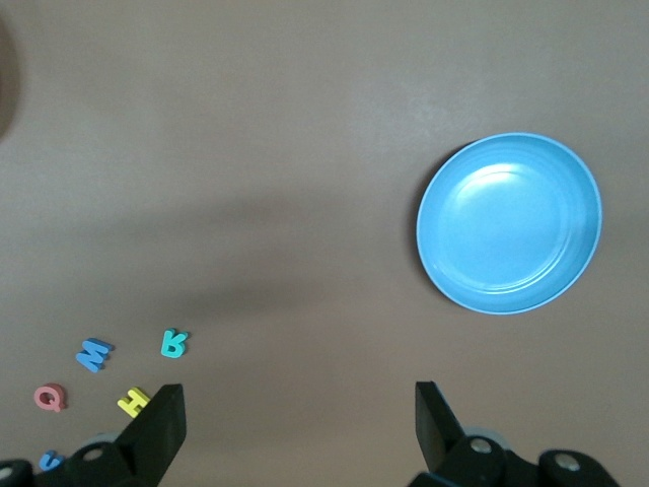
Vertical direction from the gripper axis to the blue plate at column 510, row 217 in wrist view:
up
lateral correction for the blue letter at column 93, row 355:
left by 0.27 m
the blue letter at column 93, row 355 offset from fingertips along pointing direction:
0.31 m
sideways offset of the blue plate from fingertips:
right by 0.22 m
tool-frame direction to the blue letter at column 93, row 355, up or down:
down
